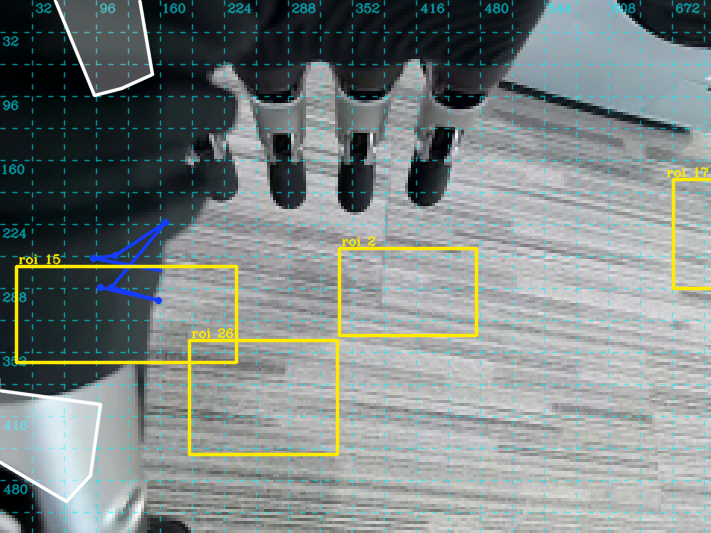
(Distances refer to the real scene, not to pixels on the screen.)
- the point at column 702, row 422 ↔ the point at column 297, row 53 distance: 35 inches
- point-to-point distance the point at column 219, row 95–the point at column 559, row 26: 33 inches
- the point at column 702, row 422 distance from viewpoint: 30 inches
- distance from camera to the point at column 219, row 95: 4 inches
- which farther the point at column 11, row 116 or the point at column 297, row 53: the point at column 297, row 53
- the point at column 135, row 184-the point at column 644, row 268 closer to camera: the point at column 135, row 184
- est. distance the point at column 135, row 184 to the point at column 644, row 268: 36 inches
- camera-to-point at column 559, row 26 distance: 31 inches
